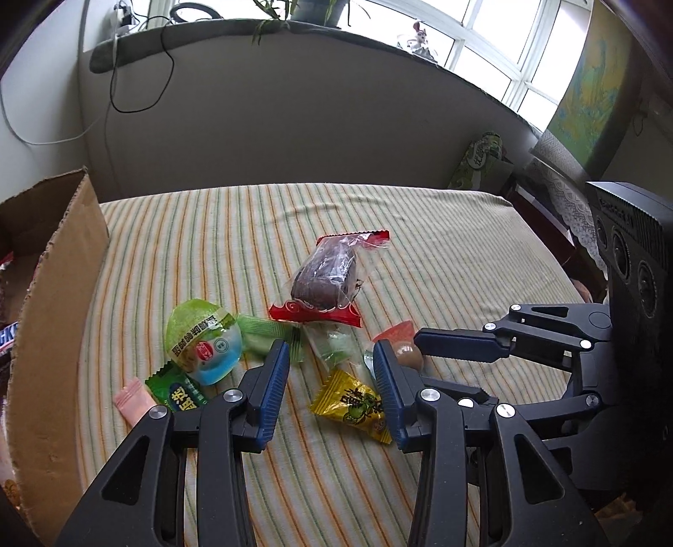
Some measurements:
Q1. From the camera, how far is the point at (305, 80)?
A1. Around 43.5 cm.

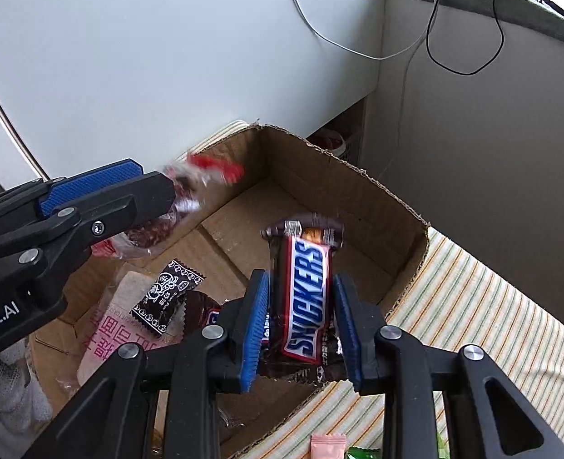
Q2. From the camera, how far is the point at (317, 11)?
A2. Around 31.0 cm.

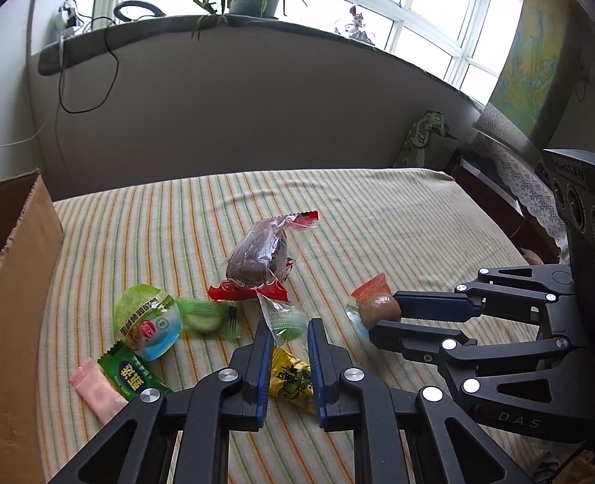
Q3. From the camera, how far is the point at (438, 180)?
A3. Around 36.9 cm.

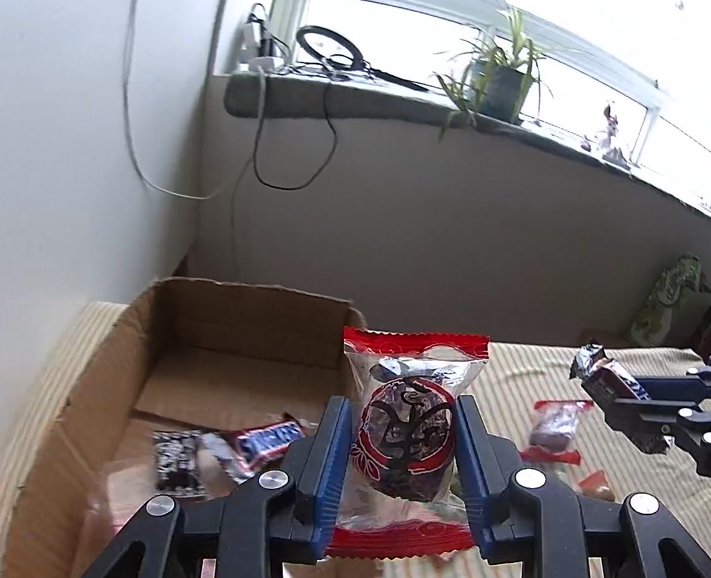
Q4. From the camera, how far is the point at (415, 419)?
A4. Around 10.1 cm.

